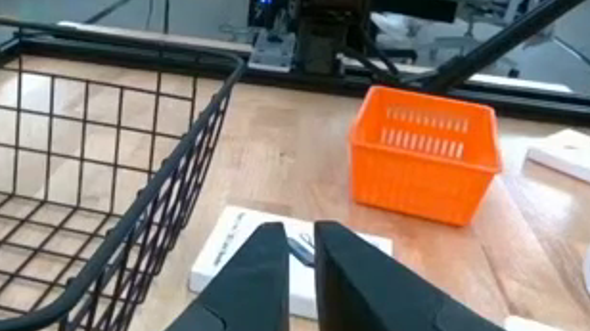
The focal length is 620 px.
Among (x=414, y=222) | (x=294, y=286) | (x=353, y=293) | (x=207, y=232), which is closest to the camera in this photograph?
(x=353, y=293)

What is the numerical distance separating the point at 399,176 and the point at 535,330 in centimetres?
14.3

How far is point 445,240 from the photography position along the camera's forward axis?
46.2 cm

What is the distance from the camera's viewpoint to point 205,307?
0.242ft

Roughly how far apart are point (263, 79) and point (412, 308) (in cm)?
66.6

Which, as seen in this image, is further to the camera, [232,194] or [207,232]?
[232,194]

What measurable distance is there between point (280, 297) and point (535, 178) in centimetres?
55.5

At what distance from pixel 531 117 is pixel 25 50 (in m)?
0.60

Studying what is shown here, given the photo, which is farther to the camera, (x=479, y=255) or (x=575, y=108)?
(x=575, y=108)

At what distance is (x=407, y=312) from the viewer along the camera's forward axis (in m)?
0.07

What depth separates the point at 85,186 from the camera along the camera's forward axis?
17.97 inches

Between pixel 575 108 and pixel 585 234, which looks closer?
pixel 585 234

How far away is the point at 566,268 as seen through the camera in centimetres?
44.9

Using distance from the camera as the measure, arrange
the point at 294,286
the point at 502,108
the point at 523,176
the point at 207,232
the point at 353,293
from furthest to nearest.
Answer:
the point at 502,108, the point at 523,176, the point at 207,232, the point at 294,286, the point at 353,293

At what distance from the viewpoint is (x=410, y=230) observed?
1.530 ft

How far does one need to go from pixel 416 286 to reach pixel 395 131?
0.53 meters

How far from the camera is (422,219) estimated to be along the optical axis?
0.49m

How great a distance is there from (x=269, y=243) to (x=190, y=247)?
319 millimetres

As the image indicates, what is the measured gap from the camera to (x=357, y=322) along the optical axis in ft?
0.26

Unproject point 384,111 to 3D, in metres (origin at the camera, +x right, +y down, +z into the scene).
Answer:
(0.082, -0.051, 0.593)

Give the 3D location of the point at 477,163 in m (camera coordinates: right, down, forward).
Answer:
(0.152, -0.002, 0.538)

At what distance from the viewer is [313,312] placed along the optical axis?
358 millimetres

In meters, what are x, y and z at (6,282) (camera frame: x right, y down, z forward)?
(-0.166, 0.067, 0.346)
